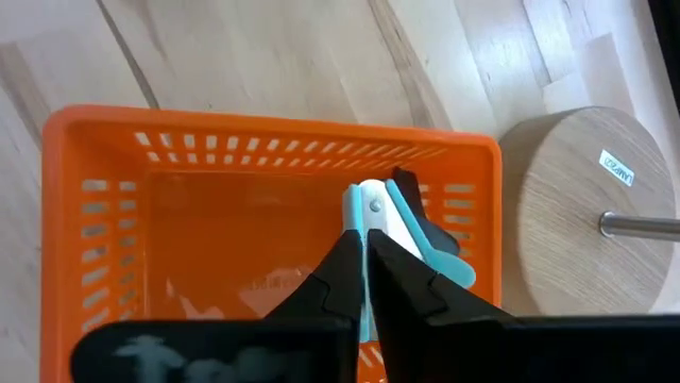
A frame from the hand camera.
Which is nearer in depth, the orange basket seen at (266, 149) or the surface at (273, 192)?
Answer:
The orange basket seen at (266, 149).
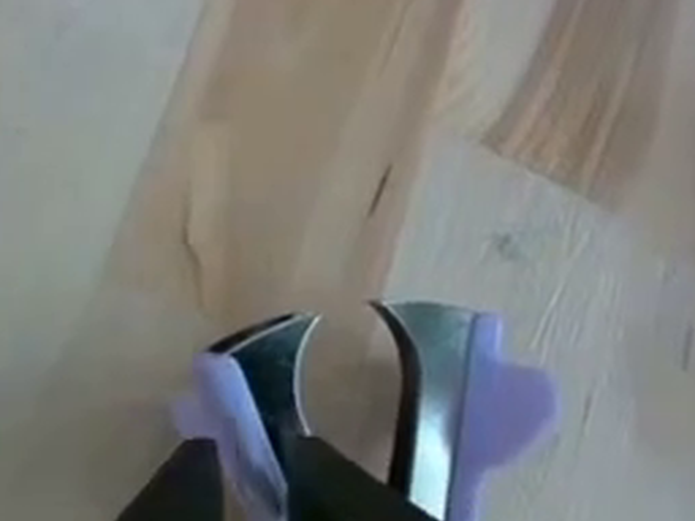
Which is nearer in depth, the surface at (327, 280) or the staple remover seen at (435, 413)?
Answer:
The staple remover seen at (435, 413).
